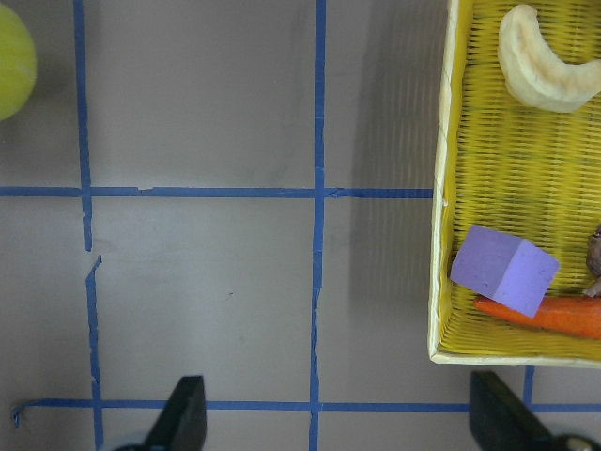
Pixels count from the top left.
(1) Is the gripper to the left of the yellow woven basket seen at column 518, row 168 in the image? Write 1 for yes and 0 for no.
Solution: 1
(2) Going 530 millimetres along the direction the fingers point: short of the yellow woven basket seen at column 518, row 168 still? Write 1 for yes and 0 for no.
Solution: 0
